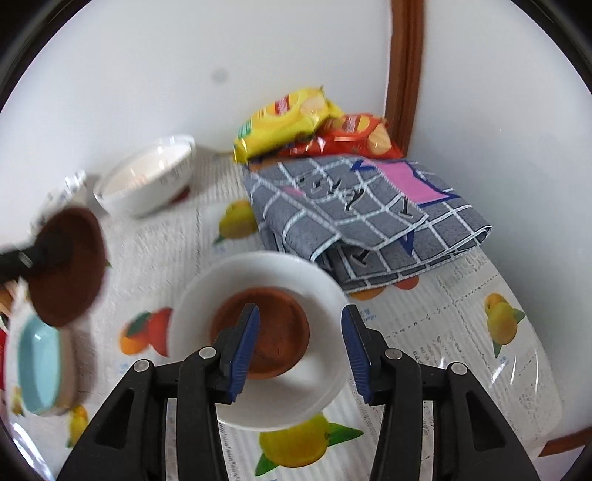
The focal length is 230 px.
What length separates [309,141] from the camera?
337mm

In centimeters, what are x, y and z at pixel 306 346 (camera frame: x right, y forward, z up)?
(0.3, 14.1, -6.2)

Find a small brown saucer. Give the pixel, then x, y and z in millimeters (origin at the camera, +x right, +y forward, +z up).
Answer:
(274, 329), at (-19, 152, -54)

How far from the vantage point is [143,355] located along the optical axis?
0.163 m

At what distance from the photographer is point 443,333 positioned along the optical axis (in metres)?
0.176

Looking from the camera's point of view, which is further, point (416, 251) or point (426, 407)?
point (416, 251)

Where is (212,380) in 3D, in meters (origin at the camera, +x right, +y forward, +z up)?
(-0.030, 0.065, -0.044)

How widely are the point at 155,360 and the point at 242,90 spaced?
44.8 centimetres

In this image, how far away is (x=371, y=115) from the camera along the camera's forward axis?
1.076 ft

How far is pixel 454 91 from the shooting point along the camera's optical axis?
0.920ft

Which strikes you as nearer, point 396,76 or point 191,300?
point 191,300

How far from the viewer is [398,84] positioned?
1.214 feet

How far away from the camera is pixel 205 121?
364mm

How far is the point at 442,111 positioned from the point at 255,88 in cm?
38.0

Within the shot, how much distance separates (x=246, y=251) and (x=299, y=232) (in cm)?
9.4

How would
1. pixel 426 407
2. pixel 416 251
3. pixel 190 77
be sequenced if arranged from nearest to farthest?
pixel 426 407, pixel 416 251, pixel 190 77

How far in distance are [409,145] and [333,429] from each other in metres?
0.579

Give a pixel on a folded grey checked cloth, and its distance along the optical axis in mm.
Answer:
[355, 218], 232 mm

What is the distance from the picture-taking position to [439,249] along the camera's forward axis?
212mm
